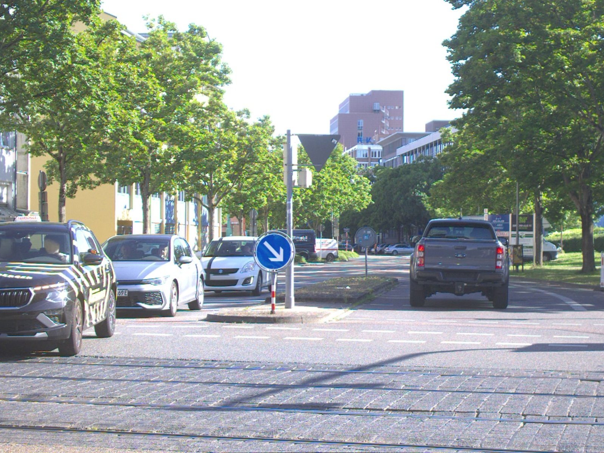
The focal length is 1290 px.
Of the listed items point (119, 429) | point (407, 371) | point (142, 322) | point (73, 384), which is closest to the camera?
point (119, 429)

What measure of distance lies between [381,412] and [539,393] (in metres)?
1.93

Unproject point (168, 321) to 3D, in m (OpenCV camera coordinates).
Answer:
(-2.14, 1.52, 20.75)

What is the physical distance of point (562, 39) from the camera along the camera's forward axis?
41156mm

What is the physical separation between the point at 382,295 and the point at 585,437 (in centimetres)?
2124

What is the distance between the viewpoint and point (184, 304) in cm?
2254

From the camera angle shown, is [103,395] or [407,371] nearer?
[103,395]

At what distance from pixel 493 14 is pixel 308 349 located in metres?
35.9

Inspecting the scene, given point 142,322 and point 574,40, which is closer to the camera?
point 142,322

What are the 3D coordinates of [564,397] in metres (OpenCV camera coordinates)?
(2.29, 1.48, 11.24)

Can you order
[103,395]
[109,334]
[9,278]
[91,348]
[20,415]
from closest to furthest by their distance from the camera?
1. [20,415]
2. [103,395]
3. [9,278]
4. [91,348]
5. [109,334]

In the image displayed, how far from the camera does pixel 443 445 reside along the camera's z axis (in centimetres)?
839

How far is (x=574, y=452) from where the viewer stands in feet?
27.0

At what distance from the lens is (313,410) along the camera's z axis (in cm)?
1002

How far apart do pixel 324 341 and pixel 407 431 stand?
8.06 metres

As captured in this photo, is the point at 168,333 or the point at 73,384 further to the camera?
the point at 168,333

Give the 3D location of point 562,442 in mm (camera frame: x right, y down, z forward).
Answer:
(1720, 1418, 8539)

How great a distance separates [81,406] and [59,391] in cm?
82

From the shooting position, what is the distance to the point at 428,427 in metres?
9.21

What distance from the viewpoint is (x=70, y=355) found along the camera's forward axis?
14.4 meters

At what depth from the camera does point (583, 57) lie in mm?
43241

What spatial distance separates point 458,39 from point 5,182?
21.4 metres

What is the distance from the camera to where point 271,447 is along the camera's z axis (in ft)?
27.2
